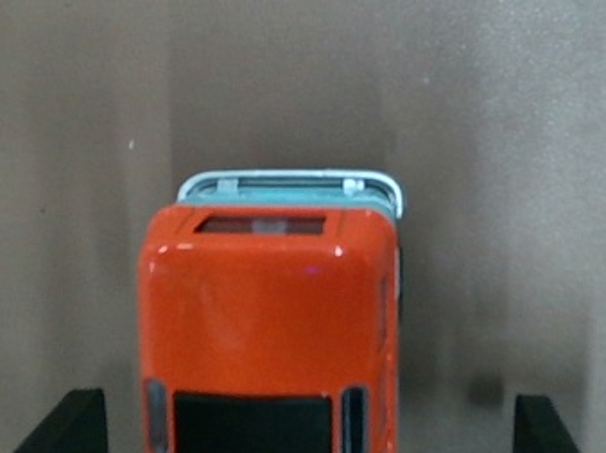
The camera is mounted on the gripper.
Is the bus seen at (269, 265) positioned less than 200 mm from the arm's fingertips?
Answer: yes
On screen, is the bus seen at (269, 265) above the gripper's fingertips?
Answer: yes
